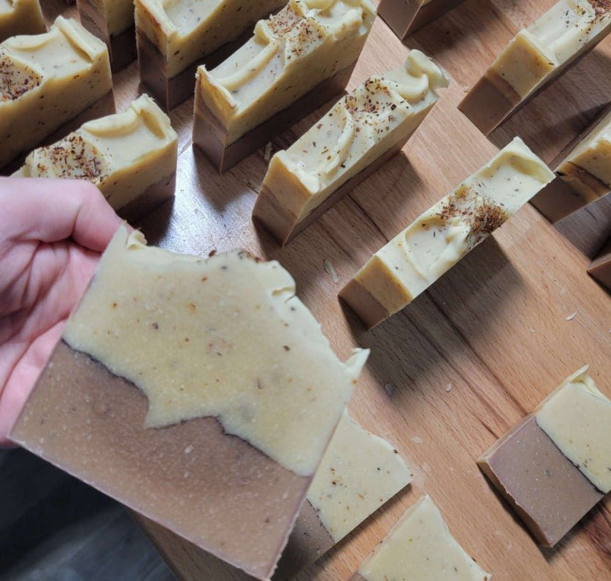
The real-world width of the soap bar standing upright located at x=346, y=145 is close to 24 mm.
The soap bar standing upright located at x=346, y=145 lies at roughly 329 mm from the camera.
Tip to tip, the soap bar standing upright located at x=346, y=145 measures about 79 mm.
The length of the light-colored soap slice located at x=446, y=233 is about 81 mm.
